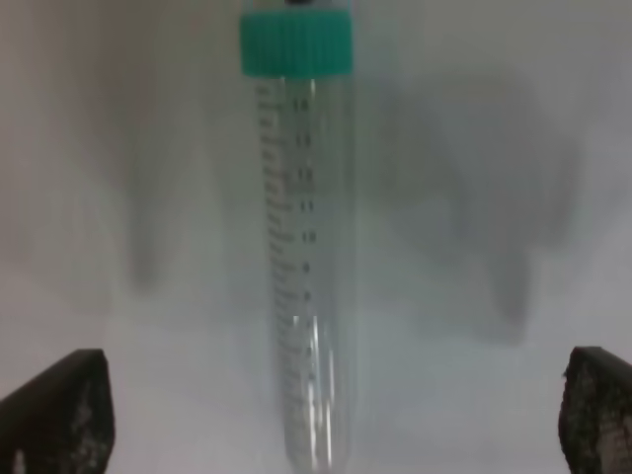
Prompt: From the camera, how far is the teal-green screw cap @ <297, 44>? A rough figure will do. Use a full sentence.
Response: The depth of the teal-green screw cap @ <297, 44> is 0.12 metres.

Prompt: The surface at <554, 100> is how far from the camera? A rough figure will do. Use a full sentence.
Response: The picture puts the surface at <554, 100> at a depth of 0.13 metres.

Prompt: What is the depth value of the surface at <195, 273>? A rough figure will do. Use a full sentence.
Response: From where the picture was taken, the surface at <195, 273> is about 0.15 metres away.

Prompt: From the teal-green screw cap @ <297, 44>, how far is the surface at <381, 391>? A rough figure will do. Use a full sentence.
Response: The teal-green screw cap @ <297, 44> and the surface at <381, 391> sit about 0.09 metres from each other.

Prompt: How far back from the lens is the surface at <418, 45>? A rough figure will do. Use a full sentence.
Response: The distance between the camera and the surface at <418, 45> comes out to 0.13 metres.

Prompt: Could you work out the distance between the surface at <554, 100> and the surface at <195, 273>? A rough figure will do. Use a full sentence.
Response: A straight line from the surface at <554, 100> to the surface at <195, 273> would be 0.09 metres long.

